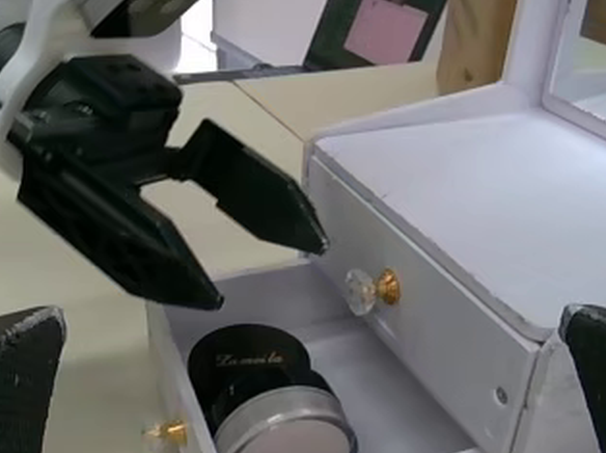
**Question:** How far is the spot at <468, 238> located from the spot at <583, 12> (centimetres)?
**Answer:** 16.5 centimetres

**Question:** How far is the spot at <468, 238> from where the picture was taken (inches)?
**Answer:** 10.7 inches

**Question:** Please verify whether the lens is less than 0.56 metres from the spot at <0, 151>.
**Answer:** yep

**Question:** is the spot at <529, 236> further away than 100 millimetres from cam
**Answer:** yep

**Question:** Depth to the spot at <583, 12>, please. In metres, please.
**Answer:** 0.374 metres

